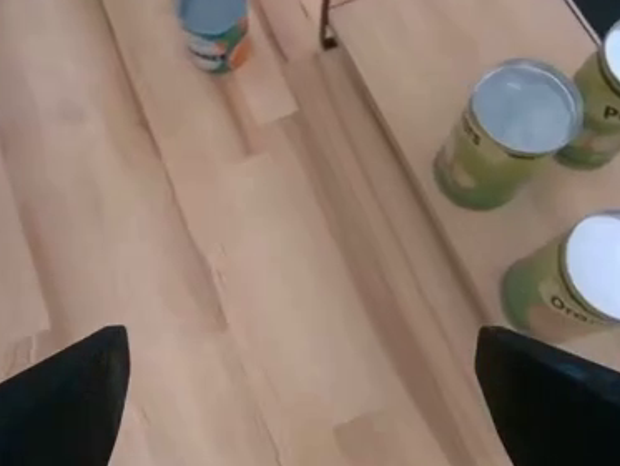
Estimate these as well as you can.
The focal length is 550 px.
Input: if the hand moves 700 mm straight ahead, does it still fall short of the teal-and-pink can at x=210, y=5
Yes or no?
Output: no
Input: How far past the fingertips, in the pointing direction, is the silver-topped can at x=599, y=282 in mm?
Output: about 186 mm
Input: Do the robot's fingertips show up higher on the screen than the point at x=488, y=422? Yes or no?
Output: yes
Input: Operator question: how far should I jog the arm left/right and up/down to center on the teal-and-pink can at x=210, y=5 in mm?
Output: left 57 mm, then up 94 mm
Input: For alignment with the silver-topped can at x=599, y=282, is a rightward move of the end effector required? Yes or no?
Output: yes
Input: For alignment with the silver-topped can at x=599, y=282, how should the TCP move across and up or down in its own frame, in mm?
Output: right 181 mm, then down 66 mm
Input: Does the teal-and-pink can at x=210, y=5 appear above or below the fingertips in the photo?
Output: above
